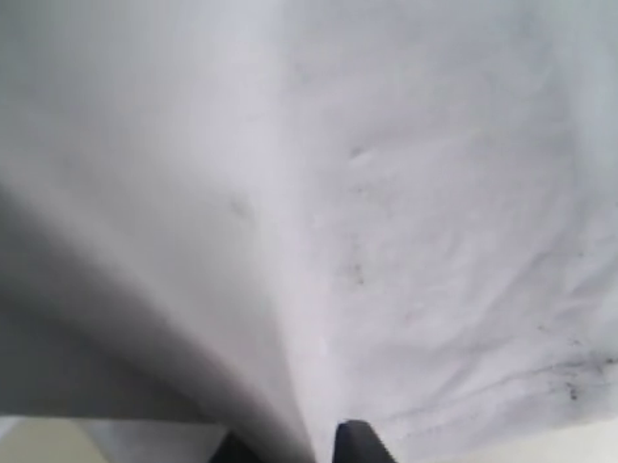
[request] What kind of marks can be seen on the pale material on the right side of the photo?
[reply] It has small dark smudges and specks.
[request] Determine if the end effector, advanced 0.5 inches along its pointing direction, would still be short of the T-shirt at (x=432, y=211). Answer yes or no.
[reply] Yes.
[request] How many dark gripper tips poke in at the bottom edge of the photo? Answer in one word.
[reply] Two
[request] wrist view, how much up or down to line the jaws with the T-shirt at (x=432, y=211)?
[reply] 1.6 inches up.
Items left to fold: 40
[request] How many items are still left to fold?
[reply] 40 items
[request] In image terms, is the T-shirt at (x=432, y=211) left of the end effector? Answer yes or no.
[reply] No.
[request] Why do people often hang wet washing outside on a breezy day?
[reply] Moving air carries moisture away, so the washing dries faster.
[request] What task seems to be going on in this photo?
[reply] Handling or folding cloth
